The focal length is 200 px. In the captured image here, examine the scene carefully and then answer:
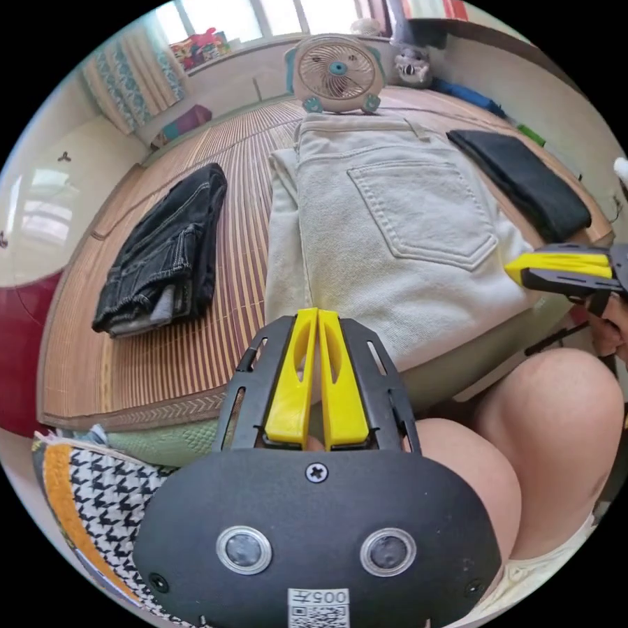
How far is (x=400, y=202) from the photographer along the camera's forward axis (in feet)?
0.645

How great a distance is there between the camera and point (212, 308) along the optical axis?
0.274 metres

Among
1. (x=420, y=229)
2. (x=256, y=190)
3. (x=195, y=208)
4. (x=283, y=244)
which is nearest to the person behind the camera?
(x=420, y=229)

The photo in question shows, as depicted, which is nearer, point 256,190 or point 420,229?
point 420,229

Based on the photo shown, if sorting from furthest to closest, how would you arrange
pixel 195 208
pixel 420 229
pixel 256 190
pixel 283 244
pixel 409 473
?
1. pixel 256 190
2. pixel 195 208
3. pixel 283 244
4. pixel 420 229
5. pixel 409 473

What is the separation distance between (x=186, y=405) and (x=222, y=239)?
0.273m

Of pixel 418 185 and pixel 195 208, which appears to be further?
pixel 195 208

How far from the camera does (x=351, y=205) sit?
8.06 inches

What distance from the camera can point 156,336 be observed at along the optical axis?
28.1cm

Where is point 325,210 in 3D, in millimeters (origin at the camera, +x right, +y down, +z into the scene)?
(13, -120, 210)

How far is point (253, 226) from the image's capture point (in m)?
0.304

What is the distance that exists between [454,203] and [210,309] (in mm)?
370

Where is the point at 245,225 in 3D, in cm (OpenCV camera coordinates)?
(-11.8, -15.3, 30.9)

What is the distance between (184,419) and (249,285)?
0.718 feet

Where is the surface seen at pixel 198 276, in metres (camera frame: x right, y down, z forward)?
(-0.176, -0.058, 0.267)

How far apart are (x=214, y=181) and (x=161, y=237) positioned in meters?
0.153

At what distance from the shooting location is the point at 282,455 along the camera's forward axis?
0.049 m

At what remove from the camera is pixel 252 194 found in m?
0.340

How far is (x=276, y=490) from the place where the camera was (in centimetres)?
4.0

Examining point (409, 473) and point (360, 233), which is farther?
point (360, 233)

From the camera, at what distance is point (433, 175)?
198 millimetres

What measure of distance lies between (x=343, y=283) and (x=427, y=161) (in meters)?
0.229

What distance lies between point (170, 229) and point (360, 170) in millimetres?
338
